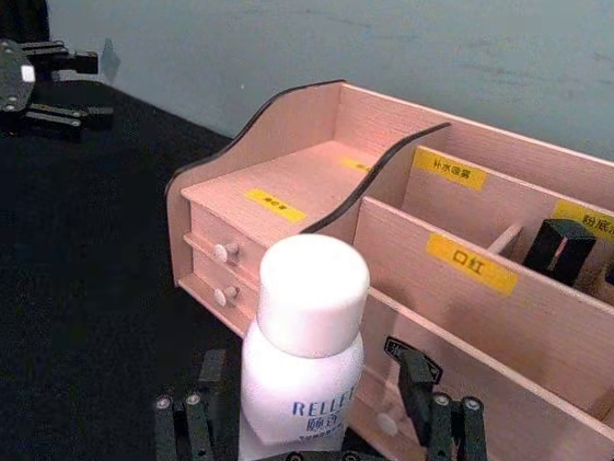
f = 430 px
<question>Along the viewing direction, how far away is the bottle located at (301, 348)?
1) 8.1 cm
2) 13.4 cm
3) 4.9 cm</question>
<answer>2</answer>
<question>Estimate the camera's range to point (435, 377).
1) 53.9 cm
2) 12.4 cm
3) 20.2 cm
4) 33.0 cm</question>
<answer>3</answer>
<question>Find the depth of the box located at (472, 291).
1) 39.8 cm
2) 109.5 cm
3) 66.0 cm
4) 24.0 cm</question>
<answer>4</answer>
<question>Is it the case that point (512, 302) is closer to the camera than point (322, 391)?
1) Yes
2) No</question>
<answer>2</answer>
